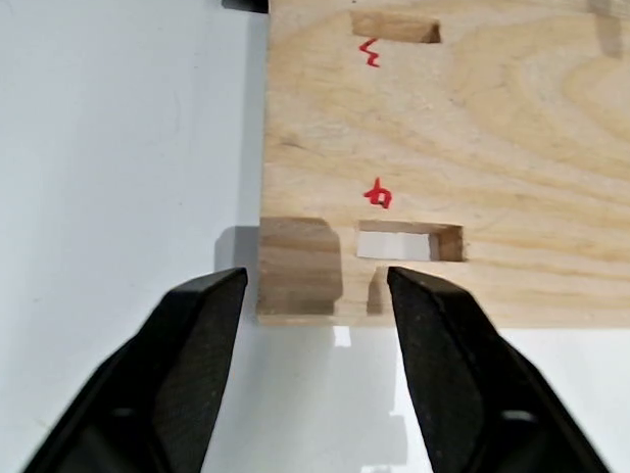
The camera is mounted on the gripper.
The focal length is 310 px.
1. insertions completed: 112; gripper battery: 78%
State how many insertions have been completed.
112 insertions
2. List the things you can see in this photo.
A wooden board with rectangular slots and red markings, a white surface, and two black gripper fingers.
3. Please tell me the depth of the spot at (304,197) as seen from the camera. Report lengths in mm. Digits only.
119
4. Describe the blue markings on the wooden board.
The markings on the wooden board are red, not blue.
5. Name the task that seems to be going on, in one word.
Insertion
